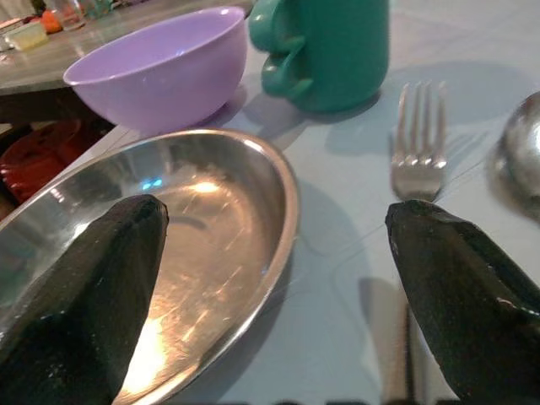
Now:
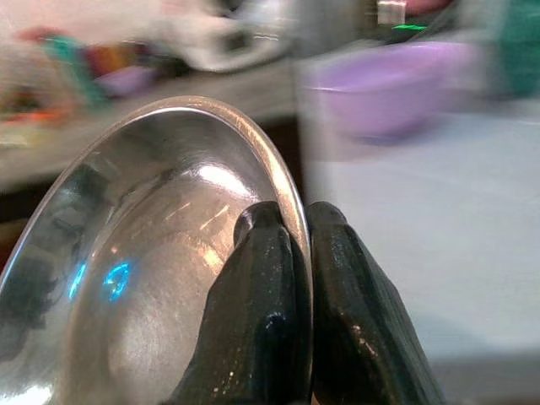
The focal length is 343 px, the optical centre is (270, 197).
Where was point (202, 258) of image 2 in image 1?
out of view
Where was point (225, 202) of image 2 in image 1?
out of view
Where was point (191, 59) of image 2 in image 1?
out of view
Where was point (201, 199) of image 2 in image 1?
out of view
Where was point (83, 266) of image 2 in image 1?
out of view
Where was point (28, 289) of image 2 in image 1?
out of view
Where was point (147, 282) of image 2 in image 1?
out of view
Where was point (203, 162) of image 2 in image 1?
out of view
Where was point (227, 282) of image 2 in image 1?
on the gripper
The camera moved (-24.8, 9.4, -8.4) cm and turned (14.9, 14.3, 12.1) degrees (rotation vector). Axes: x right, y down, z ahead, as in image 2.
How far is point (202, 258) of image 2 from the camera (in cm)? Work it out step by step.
In image 1: out of view, so can't triangulate
Depth ≈ 13.6 cm
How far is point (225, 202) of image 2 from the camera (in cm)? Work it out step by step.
In image 1: out of view, so can't triangulate
Depth ≈ 13.9 cm
